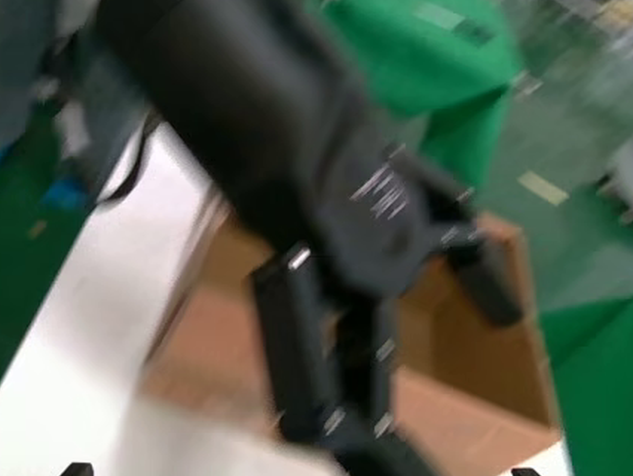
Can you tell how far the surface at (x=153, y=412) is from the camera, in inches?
approximately 19.1 inches
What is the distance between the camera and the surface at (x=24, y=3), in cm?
approximately 113.4 centimetres
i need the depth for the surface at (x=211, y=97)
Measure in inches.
approximately 7.3 inches
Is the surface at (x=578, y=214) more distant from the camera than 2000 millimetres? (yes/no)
yes
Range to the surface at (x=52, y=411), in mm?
approximately 444 millimetres
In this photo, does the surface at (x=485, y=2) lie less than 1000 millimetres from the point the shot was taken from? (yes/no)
no
